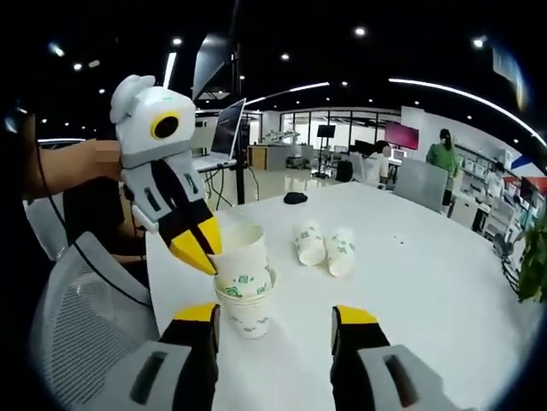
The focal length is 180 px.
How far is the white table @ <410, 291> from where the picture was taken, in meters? Around 0.271 meters.
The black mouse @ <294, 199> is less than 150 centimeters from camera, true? yes
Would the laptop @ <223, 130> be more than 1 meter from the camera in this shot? no
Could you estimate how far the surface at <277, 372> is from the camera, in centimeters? That's 16.5 centimeters.
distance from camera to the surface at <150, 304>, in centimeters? I'd say 24.3 centimeters.
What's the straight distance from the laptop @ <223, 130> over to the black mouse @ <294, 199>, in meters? I get 0.436 meters.
